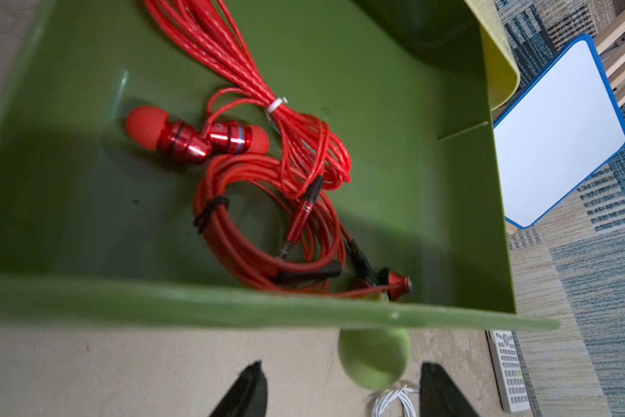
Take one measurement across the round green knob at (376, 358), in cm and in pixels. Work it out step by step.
Real size: about 2.1 cm
Edge pixels: (340, 360), (409, 358)
Apparent size = sqrt((409 - 340)^2 + (360 - 358)^2) = 69 px
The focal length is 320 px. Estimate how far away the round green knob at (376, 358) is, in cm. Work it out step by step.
Depth = focal length * real size / apparent size = 320 * 2.1 / 69 = 9.7 cm
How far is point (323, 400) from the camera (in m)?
0.27
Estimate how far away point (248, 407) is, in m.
0.07
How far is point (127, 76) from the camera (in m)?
0.10
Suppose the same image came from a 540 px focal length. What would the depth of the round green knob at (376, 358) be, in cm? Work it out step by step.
Depth = focal length * real size / apparent size = 540 * 2.1 / 69 = 16.4 cm
